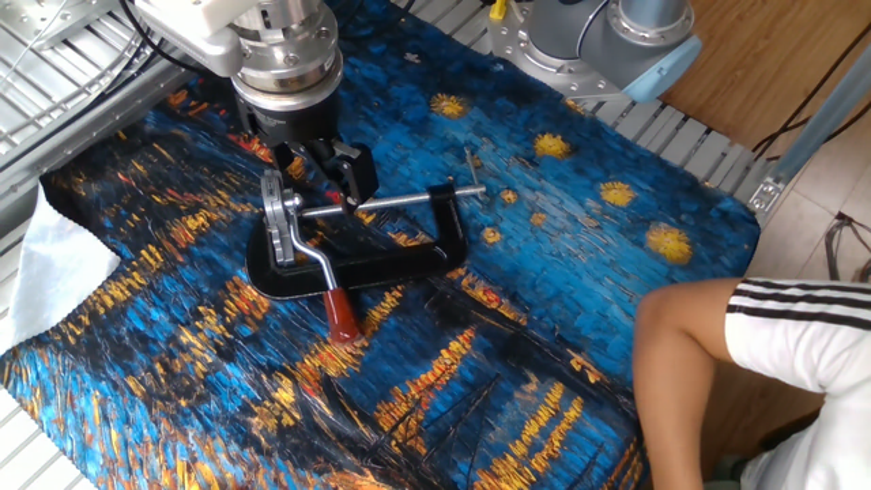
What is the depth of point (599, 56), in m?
0.899
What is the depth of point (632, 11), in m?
0.803
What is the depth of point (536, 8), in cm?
94.9
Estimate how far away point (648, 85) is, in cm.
86.1
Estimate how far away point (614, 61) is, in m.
0.879
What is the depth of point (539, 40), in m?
0.979
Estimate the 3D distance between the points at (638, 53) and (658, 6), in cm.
7.6
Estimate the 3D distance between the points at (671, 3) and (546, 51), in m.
0.244
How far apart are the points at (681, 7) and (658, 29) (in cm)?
3.8
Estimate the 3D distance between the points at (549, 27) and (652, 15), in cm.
19.1
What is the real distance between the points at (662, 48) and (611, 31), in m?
0.071
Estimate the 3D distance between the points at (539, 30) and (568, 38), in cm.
5.8
